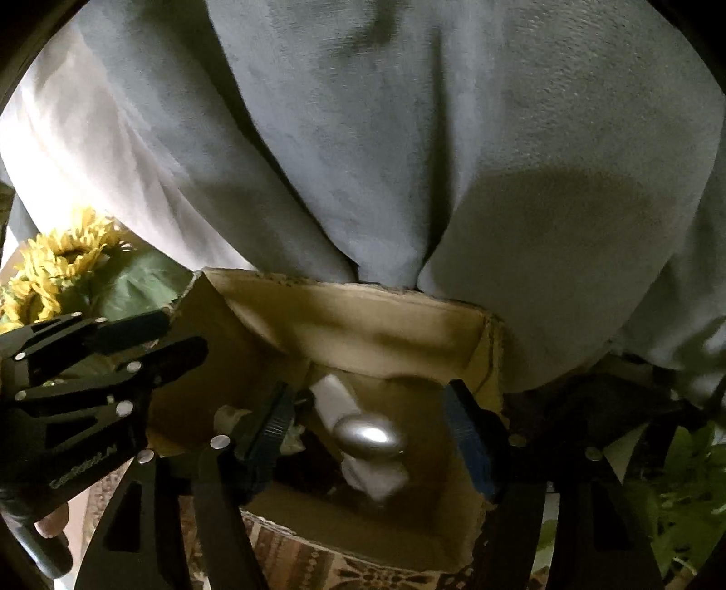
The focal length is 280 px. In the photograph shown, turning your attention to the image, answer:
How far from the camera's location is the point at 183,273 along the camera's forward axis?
0.219 m

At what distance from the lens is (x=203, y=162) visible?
9.4 centimetres

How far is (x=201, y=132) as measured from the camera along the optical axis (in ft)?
0.269

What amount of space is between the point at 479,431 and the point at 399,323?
11.3cm

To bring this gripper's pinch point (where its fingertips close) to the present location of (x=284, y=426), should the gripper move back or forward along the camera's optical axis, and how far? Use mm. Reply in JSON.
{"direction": "back", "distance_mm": 37}

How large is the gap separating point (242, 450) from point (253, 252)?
13.0cm

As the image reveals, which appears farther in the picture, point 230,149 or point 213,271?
point 213,271

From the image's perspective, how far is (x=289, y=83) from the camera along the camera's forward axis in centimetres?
7.2

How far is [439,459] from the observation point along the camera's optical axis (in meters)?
0.224

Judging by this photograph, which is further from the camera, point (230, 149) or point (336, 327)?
point (336, 327)

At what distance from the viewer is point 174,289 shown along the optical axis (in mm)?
205

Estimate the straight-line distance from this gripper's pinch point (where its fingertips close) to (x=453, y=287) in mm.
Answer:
67

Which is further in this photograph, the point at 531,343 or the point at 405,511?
the point at 405,511

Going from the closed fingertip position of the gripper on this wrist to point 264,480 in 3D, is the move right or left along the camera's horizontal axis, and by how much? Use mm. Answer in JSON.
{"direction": "left", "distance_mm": 31}

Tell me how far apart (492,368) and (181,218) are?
27.7cm

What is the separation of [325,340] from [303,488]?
0.144 metres

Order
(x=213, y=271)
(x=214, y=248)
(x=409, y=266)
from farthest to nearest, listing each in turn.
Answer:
(x=214, y=248)
(x=213, y=271)
(x=409, y=266)

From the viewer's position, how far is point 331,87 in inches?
2.95

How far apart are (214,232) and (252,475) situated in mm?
247

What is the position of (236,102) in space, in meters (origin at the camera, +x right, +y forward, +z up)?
(-0.057, 0.085, 0.091)

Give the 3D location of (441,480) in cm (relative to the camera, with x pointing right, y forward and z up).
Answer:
(6.6, 21.1, -15.0)

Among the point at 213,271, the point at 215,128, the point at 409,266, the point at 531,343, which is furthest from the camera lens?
the point at 213,271

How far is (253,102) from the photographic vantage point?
0.081 metres

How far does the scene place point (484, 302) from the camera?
138 millimetres

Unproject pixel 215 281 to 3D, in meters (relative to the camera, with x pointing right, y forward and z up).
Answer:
(-0.127, 0.208, 0.026)

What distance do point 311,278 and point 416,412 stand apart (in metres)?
0.163

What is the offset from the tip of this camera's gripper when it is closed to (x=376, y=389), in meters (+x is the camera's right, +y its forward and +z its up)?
(0.008, 0.143, -0.041)
